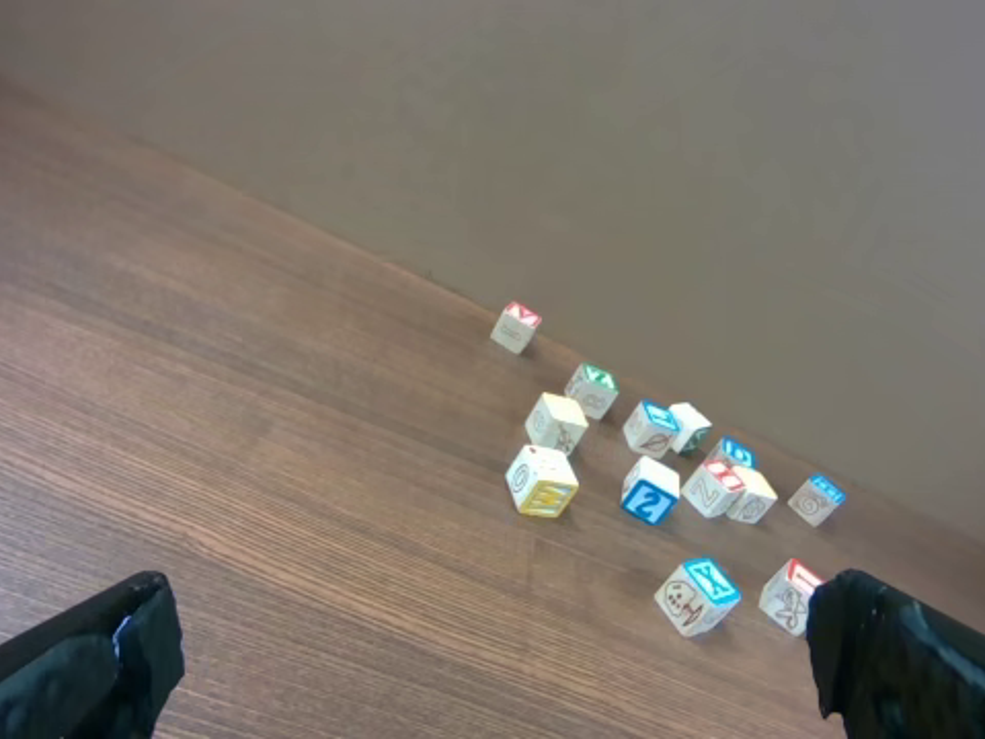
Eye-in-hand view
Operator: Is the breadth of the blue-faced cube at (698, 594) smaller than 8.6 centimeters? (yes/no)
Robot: Yes.
